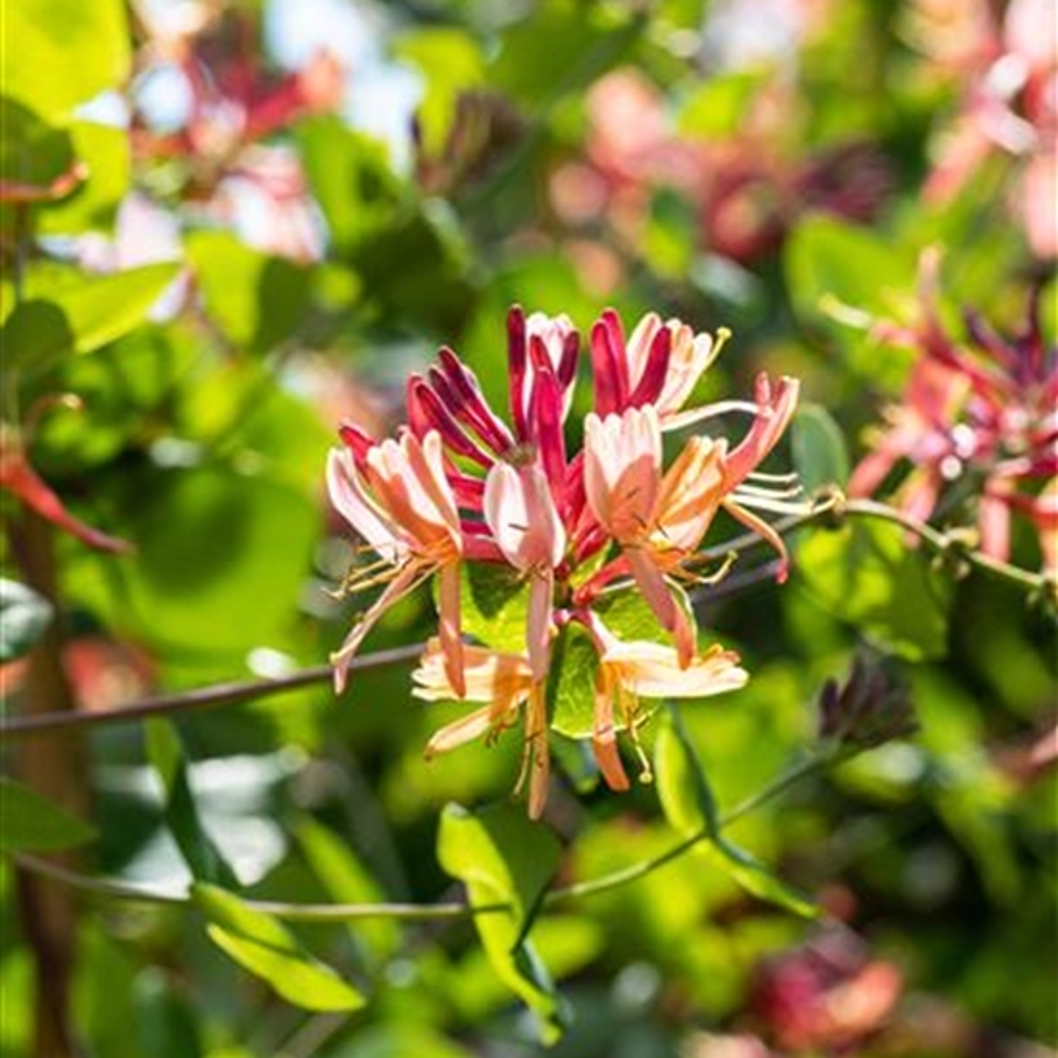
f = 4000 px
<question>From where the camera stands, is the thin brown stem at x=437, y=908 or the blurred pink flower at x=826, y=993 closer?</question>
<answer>thin brown stem</answer>
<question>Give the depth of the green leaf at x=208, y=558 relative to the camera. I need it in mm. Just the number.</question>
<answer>746</answer>
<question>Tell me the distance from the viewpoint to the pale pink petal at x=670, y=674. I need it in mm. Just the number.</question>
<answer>551</answer>
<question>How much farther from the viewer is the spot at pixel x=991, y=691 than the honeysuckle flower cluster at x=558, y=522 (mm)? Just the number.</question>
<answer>429</answer>
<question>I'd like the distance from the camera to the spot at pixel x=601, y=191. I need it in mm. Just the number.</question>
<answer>1085</answer>
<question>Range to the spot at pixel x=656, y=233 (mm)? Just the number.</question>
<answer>918</answer>
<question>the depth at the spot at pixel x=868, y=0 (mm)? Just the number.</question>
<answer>1181</answer>
